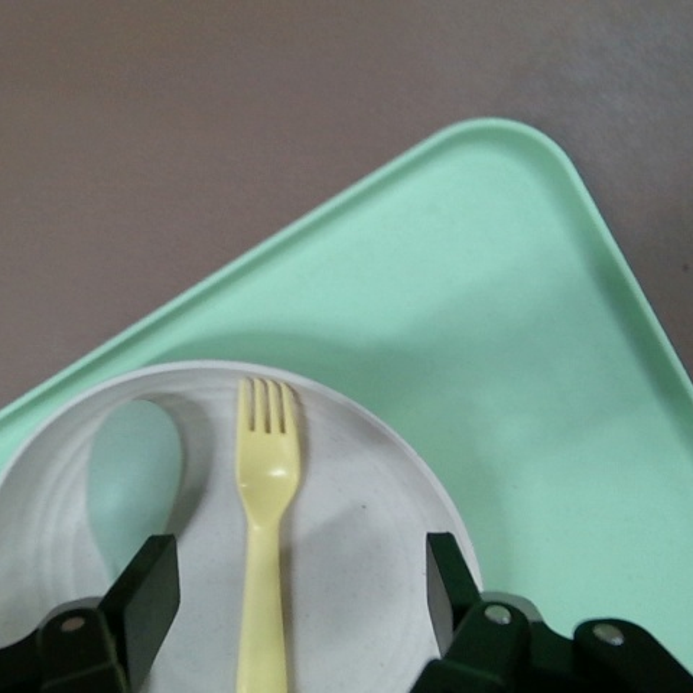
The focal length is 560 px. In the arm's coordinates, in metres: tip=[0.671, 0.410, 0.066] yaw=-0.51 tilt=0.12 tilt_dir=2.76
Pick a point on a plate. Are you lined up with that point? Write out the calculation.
Plate: pixel (365, 508)
Going straight down, the gripper lands at: (328, 478)
Error right in the picture ≈ 0.015 m
Error up in the picture ≈ -0.012 m
Picture right, in the arm's axes = (cos(yaw), sin(yaw)) = (cos(-0.51), sin(-0.51)) = (0.873, -0.488)
Picture up, in the arm's axes = (-sin(yaw), cos(yaw)) = (0.488, 0.873)
Move = error right × picture right + error up × picture up = 0.015 × (0.873, -0.488) + (-0.012) × (0.488, 0.873) = (0.007, -0.018) m
Goal = tip + move = (0.671, 0.410) + (0.007, -0.018) = (0.678, 0.392) m
Length of the move = √(0.007² + (-0.018)²) = 0.019 m
Lined up (within 0.02 m)? 0.019 < 0.02, so yes
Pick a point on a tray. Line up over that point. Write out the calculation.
Tray: pixel (461, 295)
Going straight down, the gripper lands at: (328, 478)
Error right in the picture ≈ 0.051 m
Error up in the picture ≈ 0.072 m
Picture right, in the arm's axes = (cos(yaw), sin(yaw)) = (cos(-0.51), sin(-0.51)) = (0.873, -0.488)
Picture up, in the arm's axes = (-sin(yaw), cos(yaw)) = (0.488, 0.873)
Move = error right × picture right + error up × picture up = 0.051 × (0.873, -0.488) + 0.072 × (0.488, 0.873) = (0.080, 0.038) m
Goal = tip + move = (0.671, 0.410) + (0.080, 0.038) = (0.751, 0.448) m
Length of the move = √(0.080² + 0.038²) = 0.089 m
Lined up before the move (within 0.02 m)? 0.089 ≥ 0.02, so no
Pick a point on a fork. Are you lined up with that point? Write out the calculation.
Fork: pixel (266, 429)
Going straight down, the gripper lands at: (328, 478)
Error right in the picture ≈ -0.023 m
Error up in the picture ≈ 0.021 m
Picture right, in the arm's axes = (cos(yaw), sin(yaw)) = (cos(-0.51), sin(-0.51)) = (0.873, -0.488)
Picture up, in the arm's axes = (-sin(yaw), cos(yaw)) = (0.488, 0.873)
Move = error right × picture right + error up × picture up = -0.023 × (0.873, -0.488) + 0.021 × (0.488, 0.873) = (-0.010, 0.030) m
Goal = tip + move = (0.671, 0.410) + (-0.010, 0.030) = (0.661, 0.440) m
Length of the move = √((-0.010)² + 0.030²) = 0.032 m
Lined up (within 0.02 m)? 0.032 ≥ 0.02, so no
